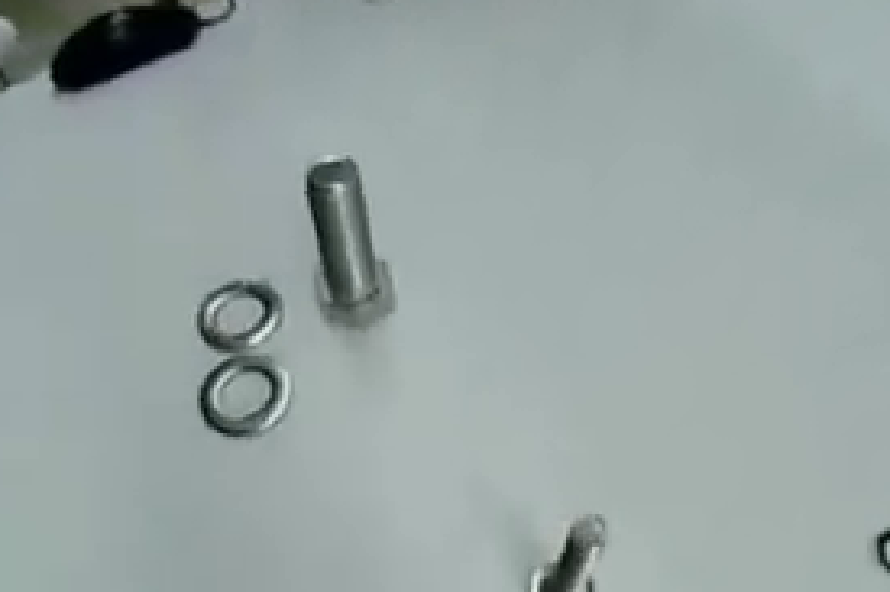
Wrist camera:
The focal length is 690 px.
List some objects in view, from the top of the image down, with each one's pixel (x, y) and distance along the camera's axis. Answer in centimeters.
- black computer mouse: [121, 40], 38.8 cm
- large silver bolt: [354, 279], 25.2 cm
- silver metal washer: [215, 325], 27.0 cm

